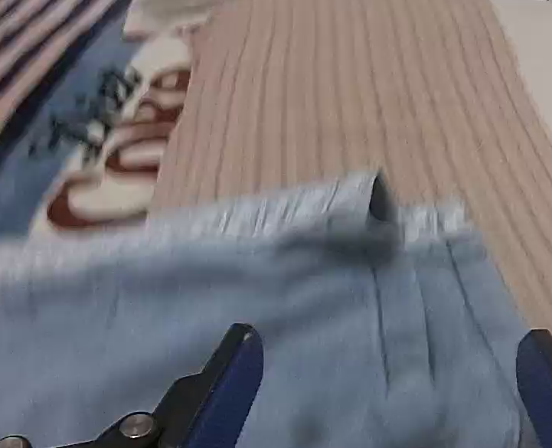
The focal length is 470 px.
Operator: State how much farther from the camera the surface at <435, 83> is than the surface at <347, 253>. No need to be exact.
Robot: 9 cm
Operator: Can you tell me whether the surface at <126, 436> or the surface at <410, 394> is closer to the camera?
Robot: the surface at <126, 436>
Operator: Is the surface at <284, 367> less than 7 cm from the camera? Return a boolean.
Robot: false
Operator: Compared with the surface at <23, 307>, is the surface at <6, 136> closer to the camera? Return a boolean.
Robot: false
